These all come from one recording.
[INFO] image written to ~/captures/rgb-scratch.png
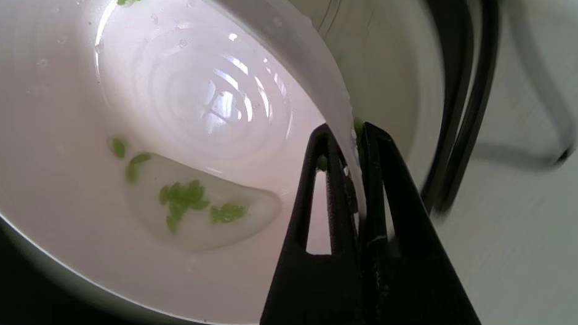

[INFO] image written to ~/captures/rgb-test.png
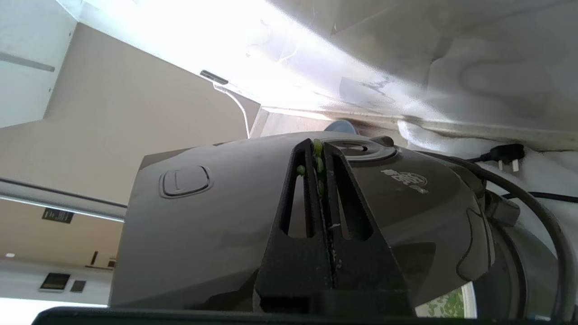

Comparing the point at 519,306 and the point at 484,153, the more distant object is the point at 484,153.
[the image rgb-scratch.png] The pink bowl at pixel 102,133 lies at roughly 0.16 meters from the camera.
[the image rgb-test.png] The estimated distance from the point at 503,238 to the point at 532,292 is 0.04 meters.
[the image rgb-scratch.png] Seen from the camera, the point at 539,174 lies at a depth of 0.38 meters.
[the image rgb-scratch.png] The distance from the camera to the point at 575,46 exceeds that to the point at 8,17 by 0.27 meters.
